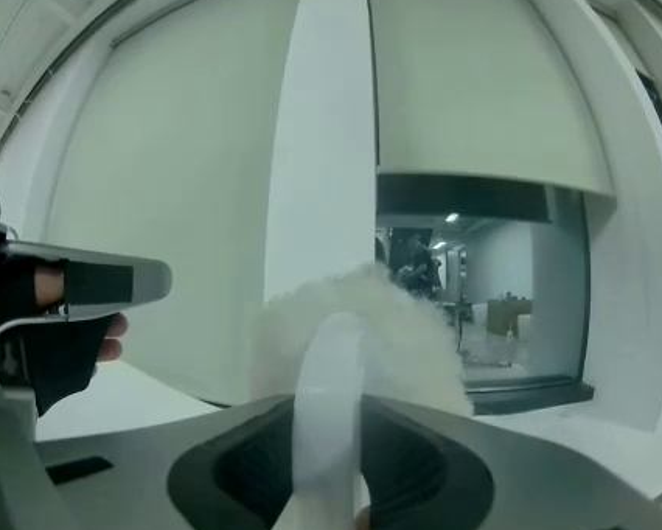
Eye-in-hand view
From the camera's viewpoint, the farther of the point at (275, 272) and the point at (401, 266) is the point at (401, 266).
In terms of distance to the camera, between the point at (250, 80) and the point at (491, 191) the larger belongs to the point at (250, 80).
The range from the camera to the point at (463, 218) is 52.9 centimetres.
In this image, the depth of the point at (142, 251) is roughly 72.8 centimetres.
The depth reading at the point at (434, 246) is 53.5 centimetres.
